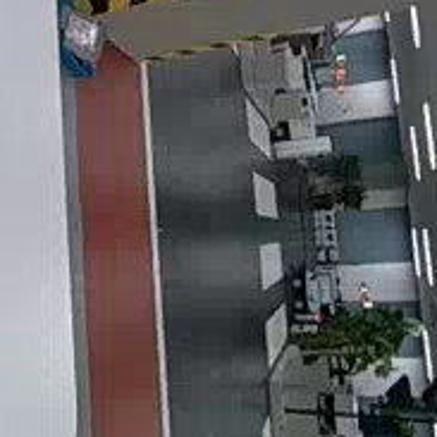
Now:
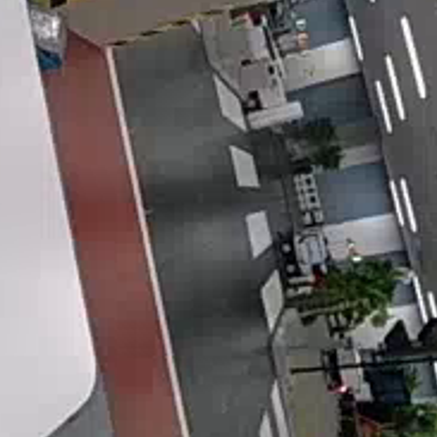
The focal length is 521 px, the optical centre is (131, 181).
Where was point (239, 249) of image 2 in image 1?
[250, 278]
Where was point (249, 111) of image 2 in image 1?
[277, 139]
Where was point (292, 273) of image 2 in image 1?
[299, 309]
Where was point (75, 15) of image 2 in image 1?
[114, 26]
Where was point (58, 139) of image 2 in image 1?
[80, 147]
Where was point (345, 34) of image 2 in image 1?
[384, 75]
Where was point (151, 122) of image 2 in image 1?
[177, 141]
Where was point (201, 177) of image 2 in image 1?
[219, 201]
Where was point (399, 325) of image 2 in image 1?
[404, 380]
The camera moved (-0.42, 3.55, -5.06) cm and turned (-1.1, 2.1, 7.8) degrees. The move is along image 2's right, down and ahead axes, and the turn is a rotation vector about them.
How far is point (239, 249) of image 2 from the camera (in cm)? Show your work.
Same point in image 1: (250, 278)
Lens distortion: small
Without the rotation = (250, 278) rotated by (1.1, -2.1, -7.8) degrees = (241, 251)
Disparity in x = 241 − 239 = 2 px, too small to triangulate
Depth by eye ≈ 590.8 cm
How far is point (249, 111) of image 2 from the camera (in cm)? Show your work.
Same point in image 1: (277, 139)
Lens distortion: small
Without the rotation = (277, 139) rotated by (1.1, -2.1, -7.8) degrees = (249, 111)
Disparity in x = 249 − 249 = 0 px, too small to triangulate
Depth by eye ≈ 917.7 cm
